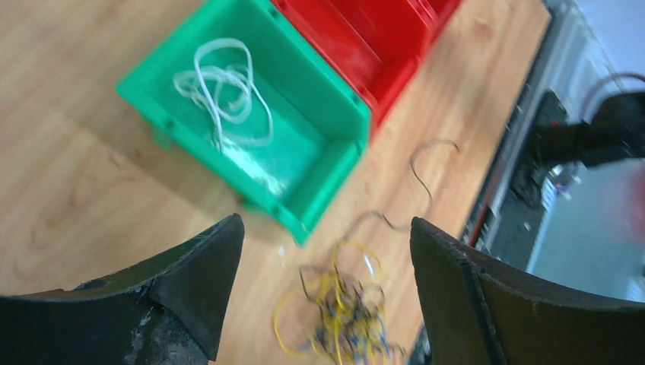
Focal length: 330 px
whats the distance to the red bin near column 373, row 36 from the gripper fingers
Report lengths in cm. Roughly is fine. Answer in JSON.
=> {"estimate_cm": 28}
